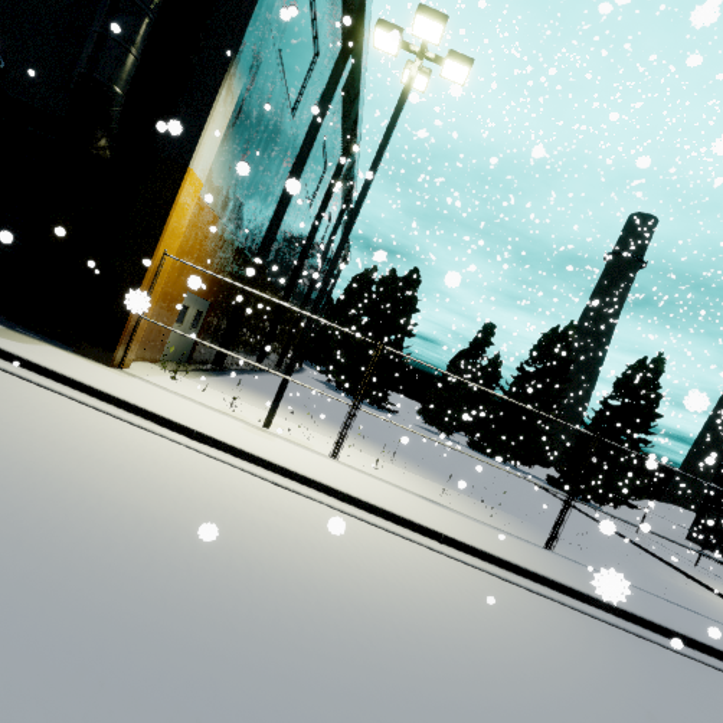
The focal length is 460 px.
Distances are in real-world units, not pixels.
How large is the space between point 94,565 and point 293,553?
2.42m

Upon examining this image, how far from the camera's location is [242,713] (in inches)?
113

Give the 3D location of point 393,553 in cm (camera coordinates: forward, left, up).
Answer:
(708, -50, -304)

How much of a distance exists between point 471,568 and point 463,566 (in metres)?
0.24

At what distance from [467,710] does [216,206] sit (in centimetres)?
1402

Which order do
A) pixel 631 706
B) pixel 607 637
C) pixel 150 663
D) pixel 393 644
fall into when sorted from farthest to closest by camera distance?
pixel 607 637 → pixel 631 706 → pixel 393 644 → pixel 150 663

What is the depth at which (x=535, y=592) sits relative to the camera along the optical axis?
8.15 meters

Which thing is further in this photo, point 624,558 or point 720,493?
point 720,493

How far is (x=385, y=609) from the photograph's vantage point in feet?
16.9

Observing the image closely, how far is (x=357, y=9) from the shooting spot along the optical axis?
60.8 feet

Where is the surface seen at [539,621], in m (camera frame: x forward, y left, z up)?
(6.88, -2.68, -3.96)

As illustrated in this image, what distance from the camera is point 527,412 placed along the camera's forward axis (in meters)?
41.4

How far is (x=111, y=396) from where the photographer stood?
8.26 meters

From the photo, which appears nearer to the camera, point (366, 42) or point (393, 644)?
point (393, 644)

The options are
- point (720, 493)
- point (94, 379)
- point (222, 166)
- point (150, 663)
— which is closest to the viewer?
point (150, 663)

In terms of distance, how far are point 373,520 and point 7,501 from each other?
18.2ft

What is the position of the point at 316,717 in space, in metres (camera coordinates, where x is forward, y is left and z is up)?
(3.10, 0.32, -2.53)

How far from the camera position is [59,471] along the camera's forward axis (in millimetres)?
5070

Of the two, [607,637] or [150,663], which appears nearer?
[150,663]

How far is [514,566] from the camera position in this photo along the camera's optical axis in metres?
8.54

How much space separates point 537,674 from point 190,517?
4417 millimetres

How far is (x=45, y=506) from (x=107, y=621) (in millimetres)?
1722

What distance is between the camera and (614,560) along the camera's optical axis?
13.6 meters
